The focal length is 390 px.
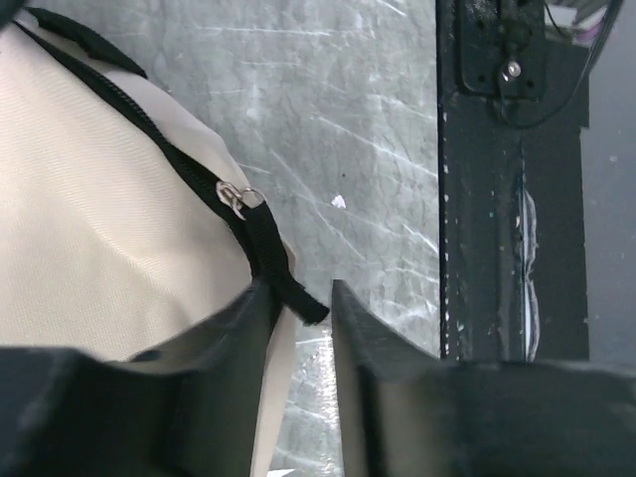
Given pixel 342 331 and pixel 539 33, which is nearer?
pixel 342 331

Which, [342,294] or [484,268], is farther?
[484,268]

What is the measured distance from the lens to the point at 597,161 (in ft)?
0.983

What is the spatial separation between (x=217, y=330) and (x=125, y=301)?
84 millimetres

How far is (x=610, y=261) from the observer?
29.7 centimetres

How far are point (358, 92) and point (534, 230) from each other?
0.162 m

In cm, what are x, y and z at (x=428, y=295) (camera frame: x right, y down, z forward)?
(7.8, 3.8, 27.0)

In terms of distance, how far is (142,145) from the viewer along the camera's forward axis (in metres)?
0.141

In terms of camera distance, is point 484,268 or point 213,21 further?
point 484,268

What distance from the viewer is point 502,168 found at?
11.18 inches

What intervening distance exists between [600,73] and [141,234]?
14.01 inches

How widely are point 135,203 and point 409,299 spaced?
7.32 inches

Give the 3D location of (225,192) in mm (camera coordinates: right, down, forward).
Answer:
(-31, -16, 130)

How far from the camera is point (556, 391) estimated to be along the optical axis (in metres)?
0.032

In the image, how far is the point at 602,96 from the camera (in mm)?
304

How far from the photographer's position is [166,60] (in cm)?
24.5

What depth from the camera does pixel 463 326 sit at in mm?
272

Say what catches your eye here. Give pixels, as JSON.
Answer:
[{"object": "metal ring", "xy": [239, 197]}]
